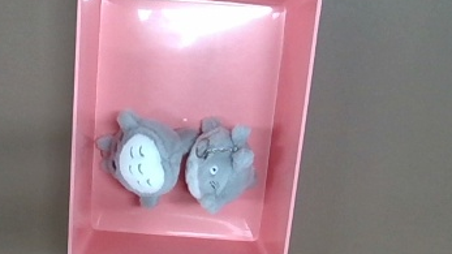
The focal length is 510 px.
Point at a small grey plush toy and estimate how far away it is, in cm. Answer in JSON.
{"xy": [143, 155], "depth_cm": 56.3}
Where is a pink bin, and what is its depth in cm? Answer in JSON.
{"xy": [179, 48], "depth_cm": 60.5}
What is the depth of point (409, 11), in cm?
58.6
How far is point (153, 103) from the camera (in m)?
0.621
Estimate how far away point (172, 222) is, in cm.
65.3
